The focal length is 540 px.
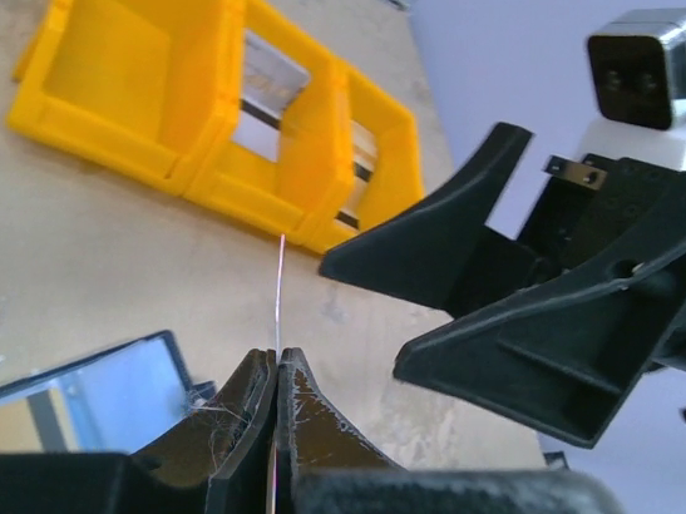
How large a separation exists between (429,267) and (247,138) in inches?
10.79

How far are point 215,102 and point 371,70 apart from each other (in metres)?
0.406

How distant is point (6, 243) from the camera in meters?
0.306

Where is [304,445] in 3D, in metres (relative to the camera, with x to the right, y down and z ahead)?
(-0.006, 0.028, 0.079)

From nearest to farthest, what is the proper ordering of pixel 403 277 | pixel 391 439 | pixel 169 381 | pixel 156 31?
pixel 403 277 < pixel 169 381 < pixel 156 31 < pixel 391 439

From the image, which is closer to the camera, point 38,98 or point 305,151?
point 38,98

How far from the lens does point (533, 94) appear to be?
762 mm

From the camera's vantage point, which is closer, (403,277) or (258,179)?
(403,277)

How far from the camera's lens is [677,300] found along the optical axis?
0.187 meters

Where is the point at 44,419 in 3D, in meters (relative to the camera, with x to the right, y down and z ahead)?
(-0.169, 0.092, 0.290)

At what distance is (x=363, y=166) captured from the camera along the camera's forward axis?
57.3cm

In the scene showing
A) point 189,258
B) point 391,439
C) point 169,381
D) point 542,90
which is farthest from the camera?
point 542,90

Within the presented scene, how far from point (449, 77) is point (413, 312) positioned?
16.81 inches

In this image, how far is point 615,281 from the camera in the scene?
0.181 meters

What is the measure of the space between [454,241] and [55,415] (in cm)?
24.2

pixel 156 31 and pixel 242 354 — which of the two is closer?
pixel 242 354

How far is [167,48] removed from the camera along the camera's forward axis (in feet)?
1.478

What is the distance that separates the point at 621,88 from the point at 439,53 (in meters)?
0.675

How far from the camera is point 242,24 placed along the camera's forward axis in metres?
0.411

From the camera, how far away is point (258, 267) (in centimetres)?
45.4

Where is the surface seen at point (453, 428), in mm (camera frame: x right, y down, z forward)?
(120, 189, 596)

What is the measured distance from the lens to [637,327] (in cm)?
19.4

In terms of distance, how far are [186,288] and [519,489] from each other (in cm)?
38.2
